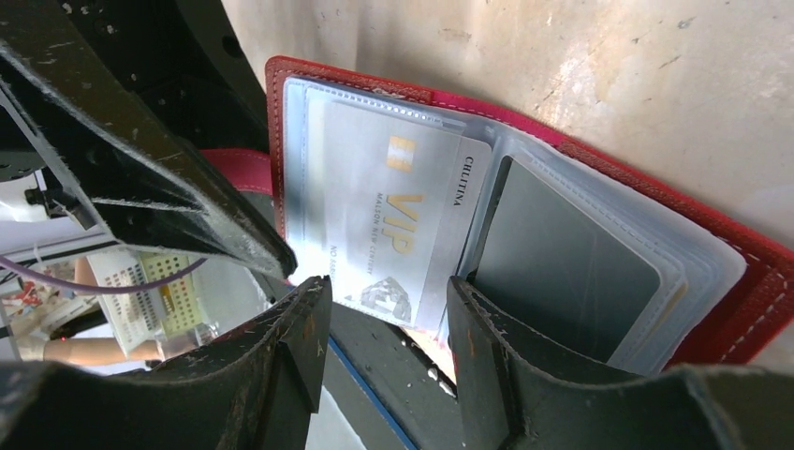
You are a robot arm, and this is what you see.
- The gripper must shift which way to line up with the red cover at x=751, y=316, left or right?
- It's right for the red cover at x=751, y=316.
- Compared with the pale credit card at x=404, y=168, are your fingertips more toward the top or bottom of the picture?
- The fingertips are nearer the bottom of the picture than the pale credit card at x=404, y=168.
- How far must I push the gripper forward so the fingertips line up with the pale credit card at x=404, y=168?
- 0.9 in from the fingertips.
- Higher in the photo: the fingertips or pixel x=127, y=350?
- The fingertips are higher in the photo.
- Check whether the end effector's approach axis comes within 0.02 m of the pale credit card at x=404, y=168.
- nope
